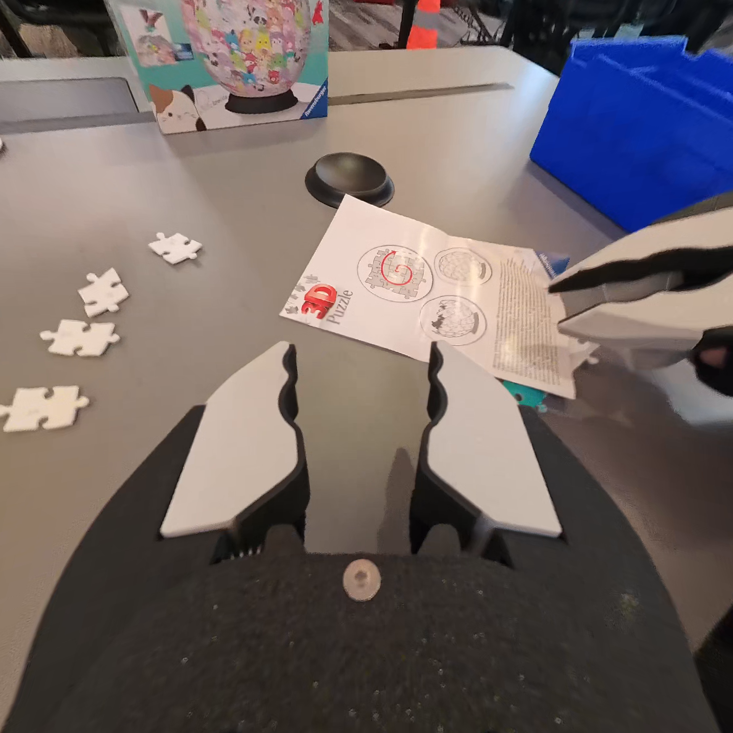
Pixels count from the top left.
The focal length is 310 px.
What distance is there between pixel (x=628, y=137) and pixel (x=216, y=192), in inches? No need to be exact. 16 inches
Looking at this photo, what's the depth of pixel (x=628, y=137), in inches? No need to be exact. 12 inches
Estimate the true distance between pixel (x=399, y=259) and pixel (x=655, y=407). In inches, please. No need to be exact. 9 inches
